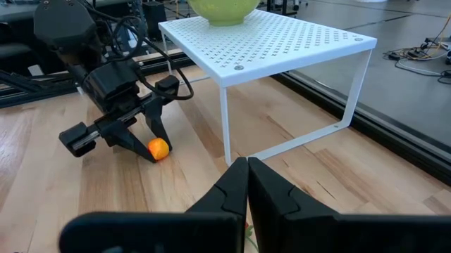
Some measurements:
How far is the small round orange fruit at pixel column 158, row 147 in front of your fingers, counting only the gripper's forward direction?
That'd be 19.9 cm.
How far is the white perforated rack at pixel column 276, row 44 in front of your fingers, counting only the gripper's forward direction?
That'd be 22.1 cm.
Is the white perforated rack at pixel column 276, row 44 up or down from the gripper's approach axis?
For pointing at the white perforated rack at pixel column 276, row 44, the required vertical shift in the gripper's frame is up.
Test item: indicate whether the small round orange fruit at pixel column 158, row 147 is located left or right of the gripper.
Pretty sure it's left.
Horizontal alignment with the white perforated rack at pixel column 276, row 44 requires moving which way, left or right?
Pretty sure it's right.
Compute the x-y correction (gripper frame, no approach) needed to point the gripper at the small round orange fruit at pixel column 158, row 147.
It's 10.8 cm to the left and 8.6 cm down.
